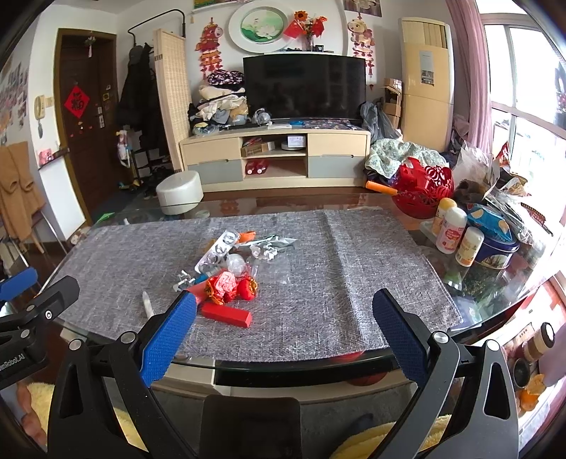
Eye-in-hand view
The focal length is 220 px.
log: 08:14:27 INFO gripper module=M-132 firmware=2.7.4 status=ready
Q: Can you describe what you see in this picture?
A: A gripper with black and blue fingers faces a table covered with a grey cloth and a small pile of mixed items, in a living room with a TV on a cabinet, a tall fridge and a window with pink curtains.
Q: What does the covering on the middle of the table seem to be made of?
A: Grey woven fabric or felt.
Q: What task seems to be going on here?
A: It looks like the small items piled on the table are about to be picked up or tidied.
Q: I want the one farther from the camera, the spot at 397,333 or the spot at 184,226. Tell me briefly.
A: My answer is the spot at 184,226.
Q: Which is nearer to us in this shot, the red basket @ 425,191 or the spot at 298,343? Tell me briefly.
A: I'd say the spot at 298,343.
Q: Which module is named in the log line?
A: The log line names module M-132.
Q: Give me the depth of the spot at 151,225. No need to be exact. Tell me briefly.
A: Somewhere near 57 cm.
